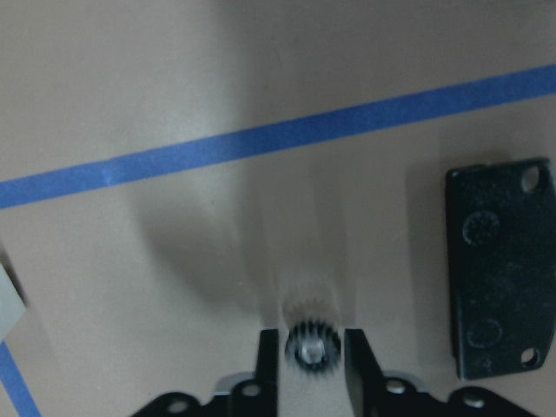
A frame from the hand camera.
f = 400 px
farther from lens, the spot at [471, 404] or the spot at [13, 84]: the spot at [13, 84]
dist the spot at [471, 404] to the spot at [413, 116]: 0.092 meters
real distance the spot at [94, 365] to the spot at [190, 120]: 0.115 meters
the spot at [287, 78]-the spot at [94, 365] closer to camera: the spot at [287, 78]
depth of the spot at [68, 114]: 0.141 meters
measured depth of the spot at [190, 120]: 0.142 meters
depth to the spot at [413, 116]: 0.142 meters
